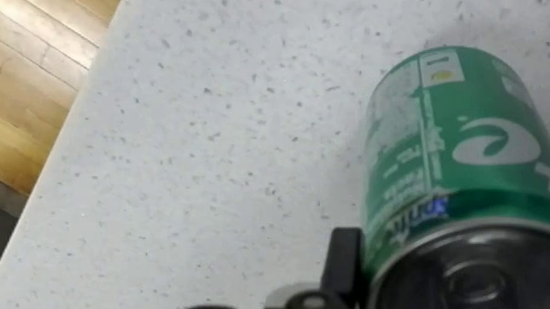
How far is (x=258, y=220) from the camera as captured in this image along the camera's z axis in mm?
308

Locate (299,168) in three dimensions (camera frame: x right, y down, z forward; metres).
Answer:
(0.012, 0.007, 0.287)

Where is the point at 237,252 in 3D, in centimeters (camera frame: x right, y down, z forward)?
(-1.9, 5.0, 32.2)

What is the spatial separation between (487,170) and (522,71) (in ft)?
0.384

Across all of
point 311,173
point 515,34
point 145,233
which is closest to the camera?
point 515,34

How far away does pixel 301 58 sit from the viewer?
0.850 feet

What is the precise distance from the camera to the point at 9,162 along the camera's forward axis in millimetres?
1503

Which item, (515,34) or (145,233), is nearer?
(515,34)

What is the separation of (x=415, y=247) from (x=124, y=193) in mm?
215

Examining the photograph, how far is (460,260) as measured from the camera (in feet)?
0.438

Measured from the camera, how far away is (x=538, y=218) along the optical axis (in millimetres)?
125

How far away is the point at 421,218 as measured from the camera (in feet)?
0.440

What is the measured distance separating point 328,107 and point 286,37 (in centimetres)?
3.4

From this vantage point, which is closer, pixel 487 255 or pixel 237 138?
pixel 487 255

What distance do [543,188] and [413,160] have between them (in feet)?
0.108

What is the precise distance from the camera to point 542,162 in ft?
0.461

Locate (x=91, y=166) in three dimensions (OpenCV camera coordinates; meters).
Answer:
(-0.087, 0.007, 0.316)

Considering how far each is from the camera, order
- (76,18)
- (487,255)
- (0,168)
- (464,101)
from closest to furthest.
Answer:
(487,255), (464,101), (76,18), (0,168)

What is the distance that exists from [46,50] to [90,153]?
3.604 ft

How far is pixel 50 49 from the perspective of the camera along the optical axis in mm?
1324

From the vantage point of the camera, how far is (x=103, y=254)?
346 mm

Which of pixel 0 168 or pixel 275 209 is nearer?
pixel 275 209

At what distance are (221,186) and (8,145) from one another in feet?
4.270
